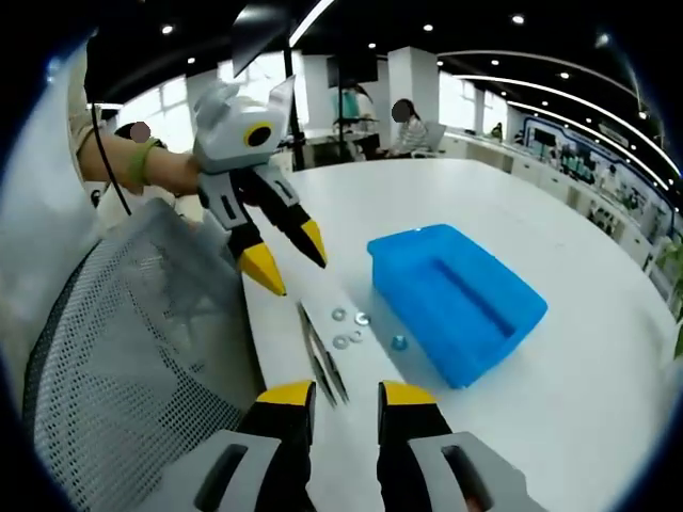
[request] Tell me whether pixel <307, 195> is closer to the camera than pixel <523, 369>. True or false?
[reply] False
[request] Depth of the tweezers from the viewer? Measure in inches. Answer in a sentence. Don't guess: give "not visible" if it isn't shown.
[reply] That's 7.3 inches.
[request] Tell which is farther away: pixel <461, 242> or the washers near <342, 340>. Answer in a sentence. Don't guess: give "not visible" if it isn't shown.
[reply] It would be pixel <461, 242>.
